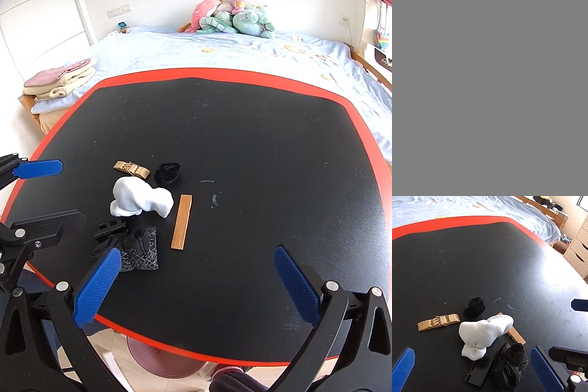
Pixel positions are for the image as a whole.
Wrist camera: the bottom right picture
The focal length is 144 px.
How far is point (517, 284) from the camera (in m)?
0.27
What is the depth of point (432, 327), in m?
0.19
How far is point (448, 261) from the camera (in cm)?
27.2
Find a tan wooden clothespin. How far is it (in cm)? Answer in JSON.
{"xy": [438, 322], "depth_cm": 19.0}
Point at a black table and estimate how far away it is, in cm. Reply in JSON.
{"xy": [400, 273], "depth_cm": 23.9}
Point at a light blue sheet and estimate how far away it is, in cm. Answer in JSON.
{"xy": [400, 214], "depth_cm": 52.5}
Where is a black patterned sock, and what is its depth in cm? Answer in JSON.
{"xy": [511, 367], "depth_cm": 15.0}
